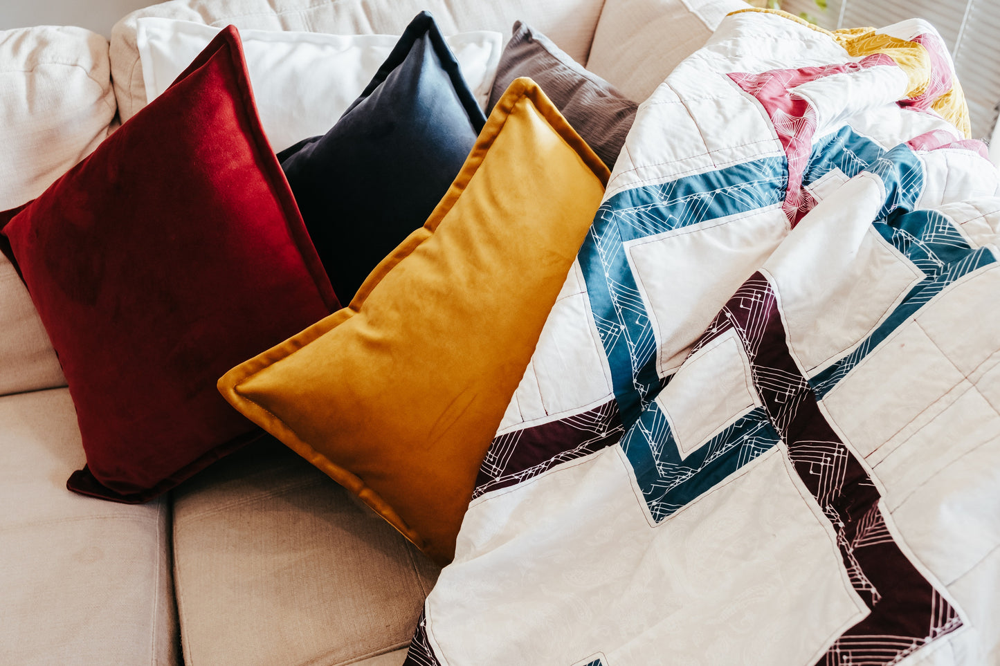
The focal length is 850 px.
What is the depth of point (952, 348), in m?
0.725
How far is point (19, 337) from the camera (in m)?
1.234
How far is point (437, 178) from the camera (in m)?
0.961
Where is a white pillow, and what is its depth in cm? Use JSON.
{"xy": [301, 68], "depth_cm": 121.1}
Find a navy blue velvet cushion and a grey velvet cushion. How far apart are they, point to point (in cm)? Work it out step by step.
Navy blue velvet cushion: at (386, 156), depth ≈ 96.3 cm
Grey velvet cushion: at (567, 91), depth ≈ 110.2 cm
Offset in the image plane ≈ 24.3 cm
Depth offset = 110.2 − 96.3 = 13.9 cm
Total distance = √(offset in the image plane² + depth offset²) = √(24.3² + 13.9²) = 28.0 cm
